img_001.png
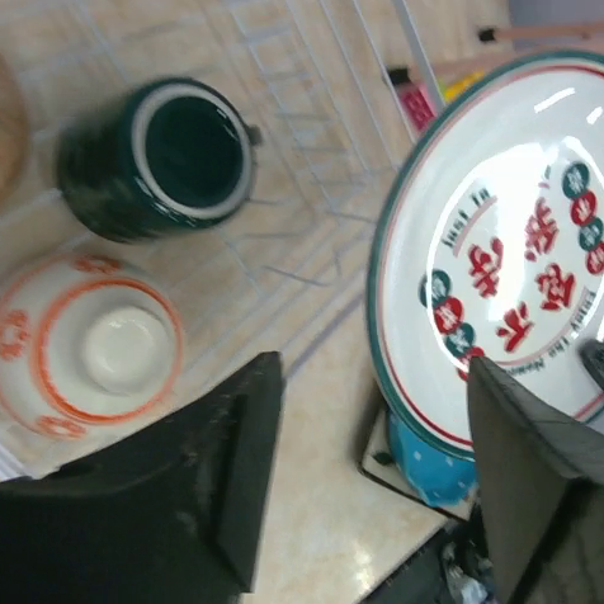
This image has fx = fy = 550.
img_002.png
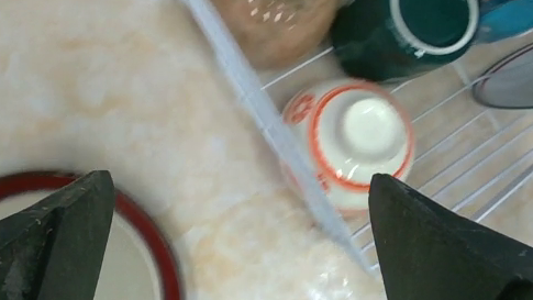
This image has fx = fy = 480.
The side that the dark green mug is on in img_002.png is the right.
